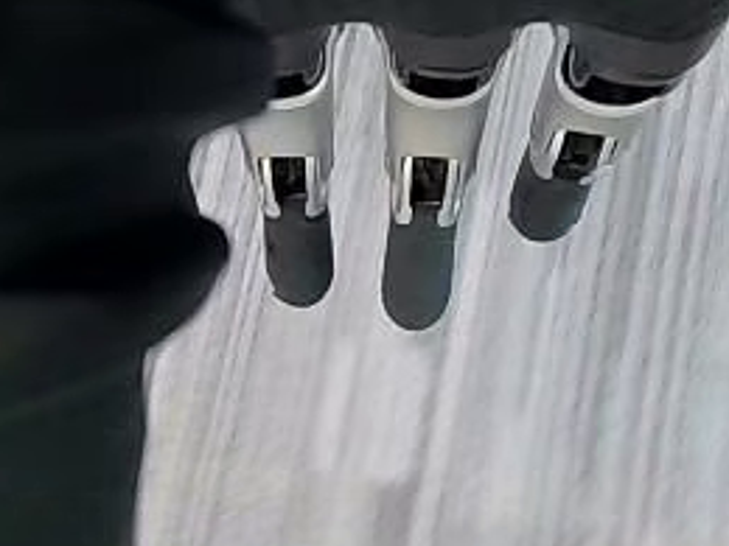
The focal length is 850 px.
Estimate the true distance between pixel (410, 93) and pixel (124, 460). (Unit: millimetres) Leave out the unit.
88
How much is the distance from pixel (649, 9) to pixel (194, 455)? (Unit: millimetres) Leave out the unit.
634
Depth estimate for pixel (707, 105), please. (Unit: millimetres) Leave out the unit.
576
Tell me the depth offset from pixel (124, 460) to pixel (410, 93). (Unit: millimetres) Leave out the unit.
73
